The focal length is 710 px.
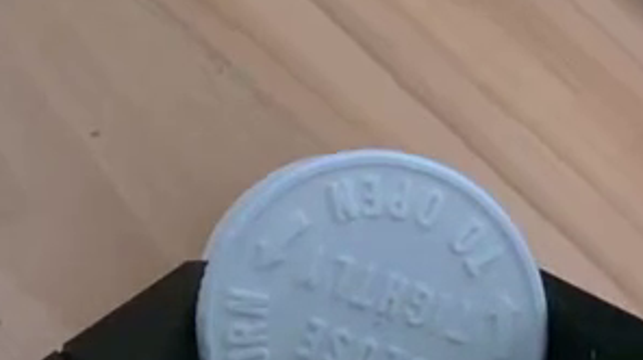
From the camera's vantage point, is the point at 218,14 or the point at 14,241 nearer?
the point at 14,241

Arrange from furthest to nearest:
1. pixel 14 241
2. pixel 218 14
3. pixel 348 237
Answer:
pixel 218 14, pixel 14 241, pixel 348 237

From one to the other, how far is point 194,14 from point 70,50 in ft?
0.53

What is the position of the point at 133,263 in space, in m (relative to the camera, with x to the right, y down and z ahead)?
(-0.049, 0.022, 0.181)

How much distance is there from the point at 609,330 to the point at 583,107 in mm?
303

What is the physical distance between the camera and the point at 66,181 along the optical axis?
18.2 cm

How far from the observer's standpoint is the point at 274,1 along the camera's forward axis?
1.142ft

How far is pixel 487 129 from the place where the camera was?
1.166 ft

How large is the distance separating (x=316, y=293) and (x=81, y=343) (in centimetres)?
2.6

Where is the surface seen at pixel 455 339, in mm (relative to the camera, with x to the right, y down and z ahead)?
(15, 19, 83)

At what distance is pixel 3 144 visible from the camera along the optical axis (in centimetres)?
18.1

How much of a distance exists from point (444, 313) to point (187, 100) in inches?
4.86

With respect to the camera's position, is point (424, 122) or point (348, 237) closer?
point (348, 237)

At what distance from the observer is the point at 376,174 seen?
3.30 inches

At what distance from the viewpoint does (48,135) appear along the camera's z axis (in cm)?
18.3

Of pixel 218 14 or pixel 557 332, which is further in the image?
pixel 218 14

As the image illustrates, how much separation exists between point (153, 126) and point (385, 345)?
0.402 ft

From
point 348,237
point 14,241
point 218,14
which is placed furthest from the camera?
point 218,14

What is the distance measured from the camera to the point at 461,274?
83 millimetres

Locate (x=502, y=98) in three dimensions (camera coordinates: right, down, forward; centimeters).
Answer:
(9.1, -4.1, 35.7)

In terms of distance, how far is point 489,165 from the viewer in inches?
13.94

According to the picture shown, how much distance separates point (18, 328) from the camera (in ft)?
0.58
